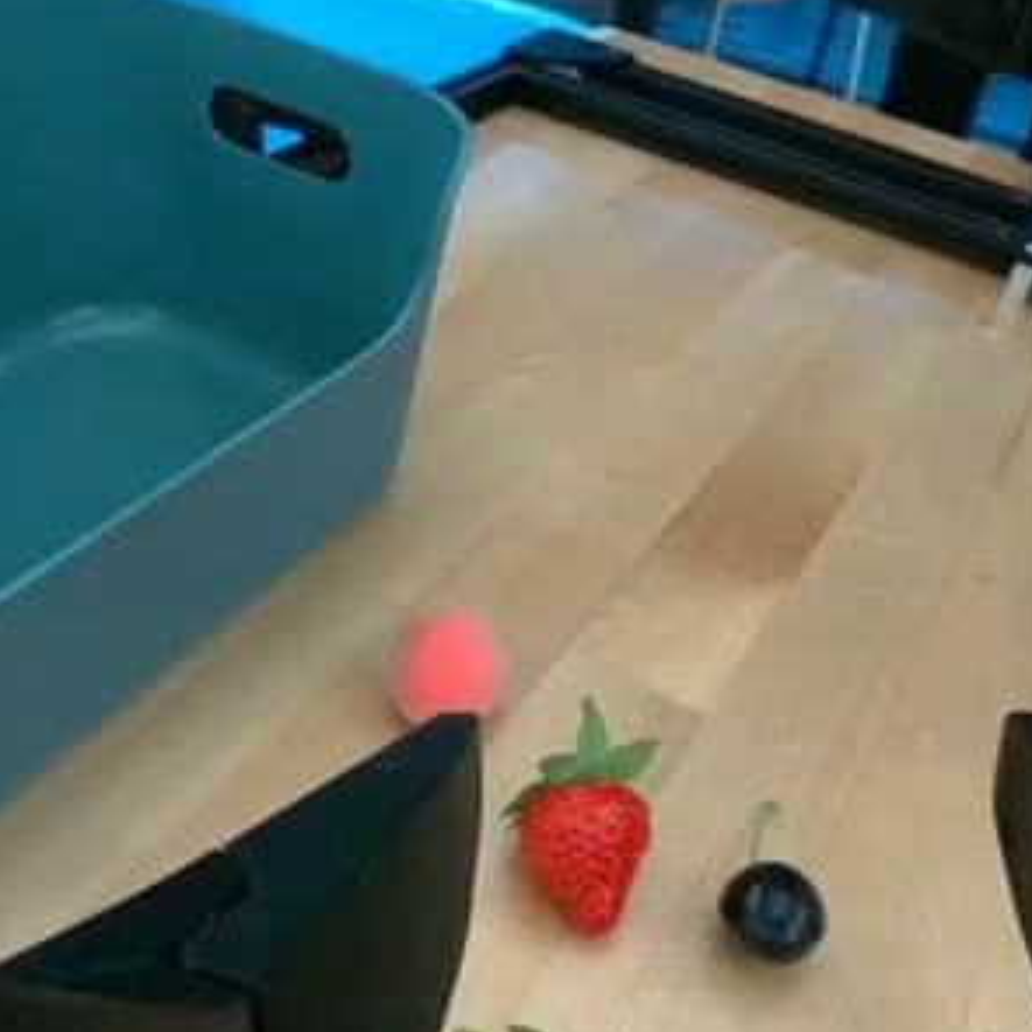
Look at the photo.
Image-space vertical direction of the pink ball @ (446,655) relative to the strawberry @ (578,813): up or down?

up

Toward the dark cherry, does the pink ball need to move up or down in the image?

down

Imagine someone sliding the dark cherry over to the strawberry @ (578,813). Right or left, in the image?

left

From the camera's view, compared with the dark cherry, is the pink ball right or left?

left

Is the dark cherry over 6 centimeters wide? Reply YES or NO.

NO

